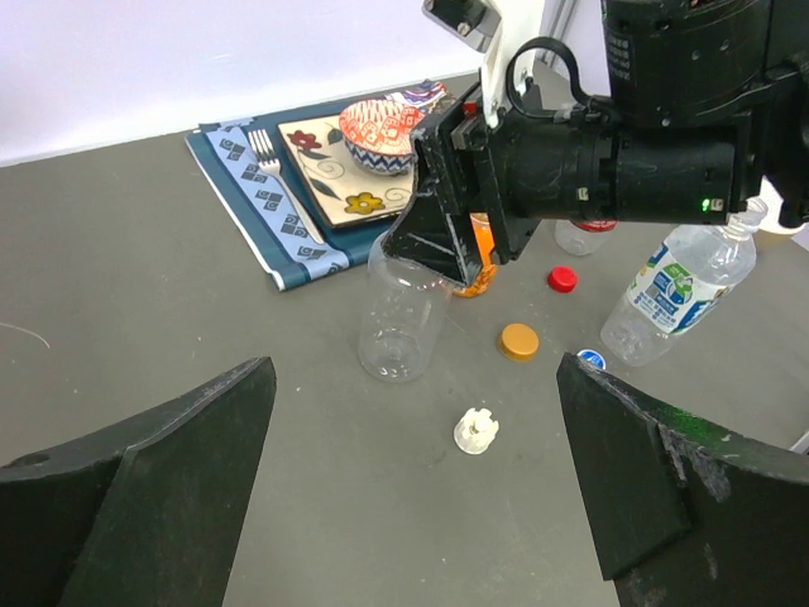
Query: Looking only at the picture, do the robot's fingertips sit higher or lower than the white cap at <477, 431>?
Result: Higher
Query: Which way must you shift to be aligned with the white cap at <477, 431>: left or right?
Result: Right
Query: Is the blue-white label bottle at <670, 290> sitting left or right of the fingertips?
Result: Right
